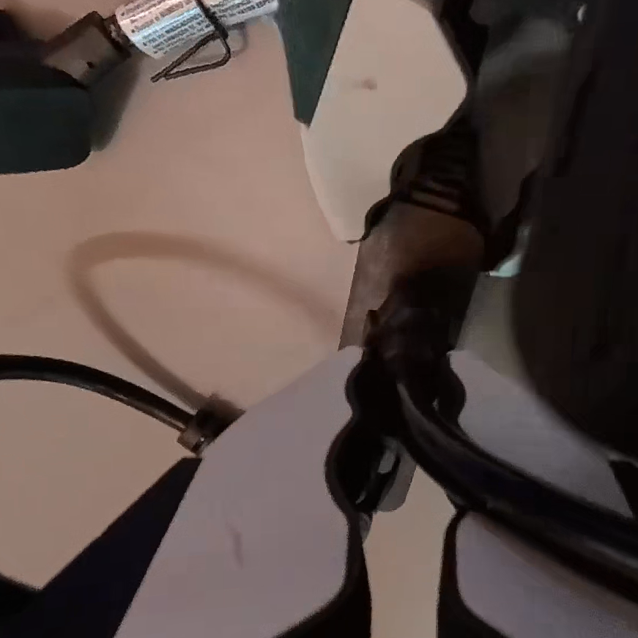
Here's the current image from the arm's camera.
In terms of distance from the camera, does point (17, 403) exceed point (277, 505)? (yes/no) Yes
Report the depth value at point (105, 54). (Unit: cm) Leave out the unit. 18.7
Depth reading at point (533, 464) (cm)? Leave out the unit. 8.6
